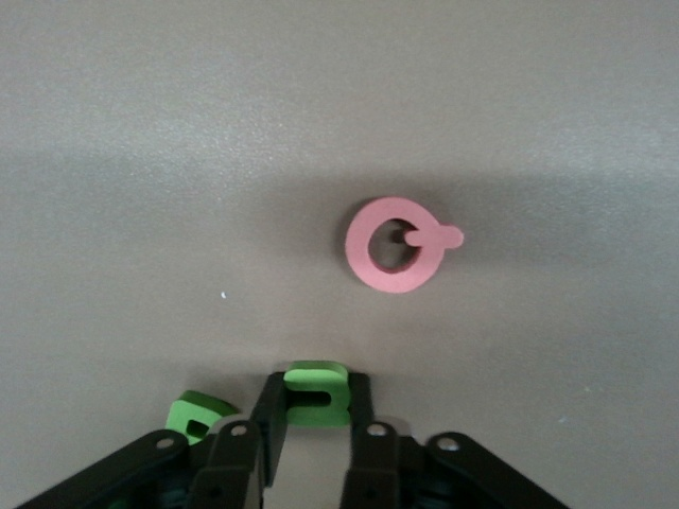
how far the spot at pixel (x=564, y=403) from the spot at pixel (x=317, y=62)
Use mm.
Close to 153 millimetres.
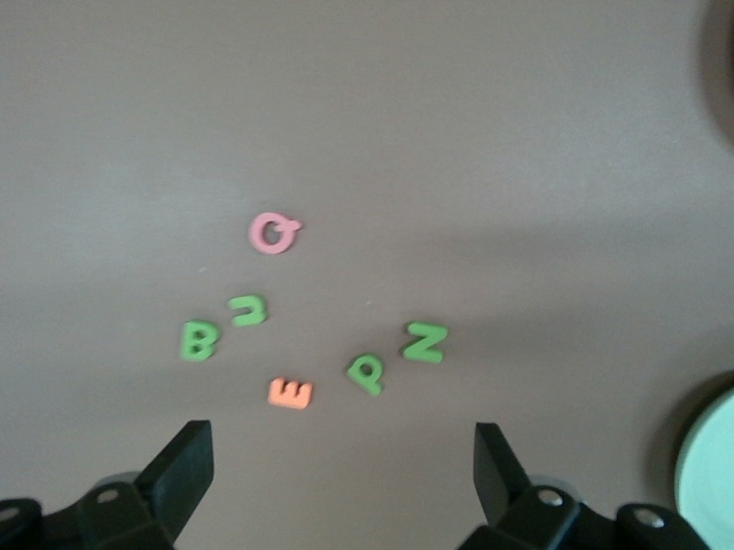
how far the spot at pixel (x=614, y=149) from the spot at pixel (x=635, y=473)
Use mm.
Close to 284 millimetres.
